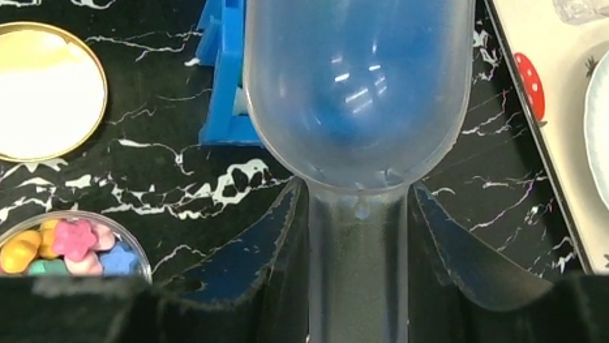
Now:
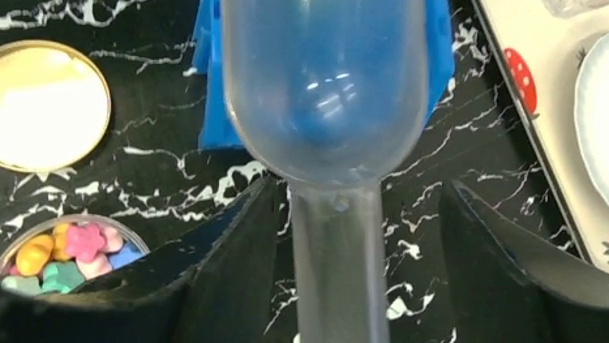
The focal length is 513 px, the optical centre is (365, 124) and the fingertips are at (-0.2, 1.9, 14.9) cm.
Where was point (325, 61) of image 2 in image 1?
[359, 51]
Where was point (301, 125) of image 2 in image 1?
[326, 121]
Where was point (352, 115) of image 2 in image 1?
[383, 112]
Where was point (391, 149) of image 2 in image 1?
[426, 151]
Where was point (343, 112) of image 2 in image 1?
[373, 108]
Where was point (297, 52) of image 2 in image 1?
[328, 40]
